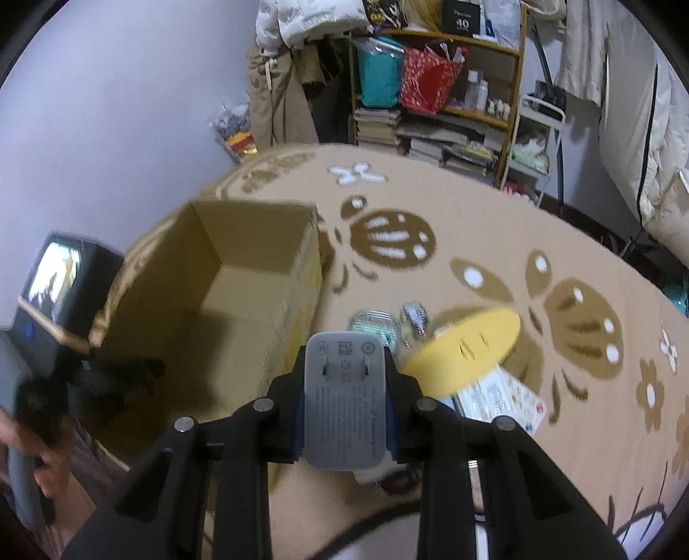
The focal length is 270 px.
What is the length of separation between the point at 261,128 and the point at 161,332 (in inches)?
44.49

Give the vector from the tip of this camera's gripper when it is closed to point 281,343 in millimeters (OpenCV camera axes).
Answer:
(-41, 1, 37)

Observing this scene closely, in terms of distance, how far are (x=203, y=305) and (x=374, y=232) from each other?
0.792 feet

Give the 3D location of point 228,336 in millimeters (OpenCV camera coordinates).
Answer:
(-126, 55, 269)

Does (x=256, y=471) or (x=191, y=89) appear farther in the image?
(x=191, y=89)

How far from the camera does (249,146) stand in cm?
109.1

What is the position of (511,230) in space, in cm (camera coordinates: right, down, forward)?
(26.8, -8.9, 35.5)

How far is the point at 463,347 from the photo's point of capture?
21.4cm

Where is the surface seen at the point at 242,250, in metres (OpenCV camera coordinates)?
(-0.117, -0.042, 0.294)

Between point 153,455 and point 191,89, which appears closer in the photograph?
point 153,455

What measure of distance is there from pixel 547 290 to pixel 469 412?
21.6 centimetres

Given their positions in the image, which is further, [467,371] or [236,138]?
[236,138]

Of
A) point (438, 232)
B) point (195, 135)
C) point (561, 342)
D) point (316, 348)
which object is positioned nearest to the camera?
point (316, 348)

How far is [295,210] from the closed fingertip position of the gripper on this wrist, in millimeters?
154

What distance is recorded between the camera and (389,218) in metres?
0.371

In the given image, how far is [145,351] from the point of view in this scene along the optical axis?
196 mm

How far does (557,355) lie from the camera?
22.8 cm

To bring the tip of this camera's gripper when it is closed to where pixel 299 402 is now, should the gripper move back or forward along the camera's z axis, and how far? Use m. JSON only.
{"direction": "back", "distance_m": 0.047}

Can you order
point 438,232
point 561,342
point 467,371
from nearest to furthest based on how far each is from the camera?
point 467,371 < point 561,342 < point 438,232

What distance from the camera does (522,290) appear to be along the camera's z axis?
0.285 m

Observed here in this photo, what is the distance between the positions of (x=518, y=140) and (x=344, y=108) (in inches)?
31.53

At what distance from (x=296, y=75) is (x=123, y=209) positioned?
96.4cm

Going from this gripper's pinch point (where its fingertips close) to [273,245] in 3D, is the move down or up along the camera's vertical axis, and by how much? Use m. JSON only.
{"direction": "up", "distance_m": 0.080}

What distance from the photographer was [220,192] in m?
0.486

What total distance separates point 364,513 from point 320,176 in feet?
1.633

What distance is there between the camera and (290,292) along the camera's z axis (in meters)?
0.177

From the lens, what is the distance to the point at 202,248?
27.4 centimetres
